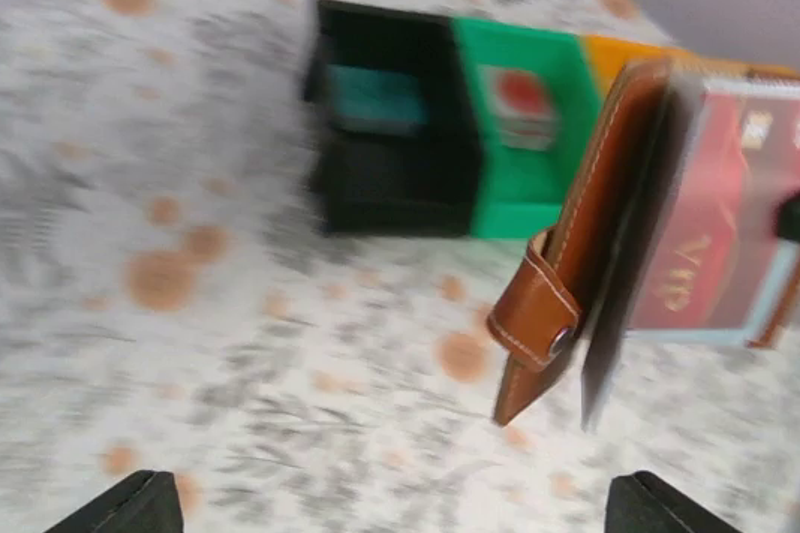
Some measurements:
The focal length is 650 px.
The card holder located at [552, 304] is on the left or the right of the end effector? Answer in a sentence.
=> The card holder located at [552, 304] lies to the gripper's right.
Which way is the red credit card located at [758, 139] from the fingertips, left or right, and how far? Answer in a sentence.
=> The side-to-side move that centers the gripper on the red credit card located at [758, 139] is 11.5 cm right.
How far past the fingertips, in the pointing direction, is the red credit card located at [758, 139]? Answer in a sentence.
=> The red credit card located at [758, 139] lies ahead of the gripper tips, along the gripper axis, by 13.3 cm.
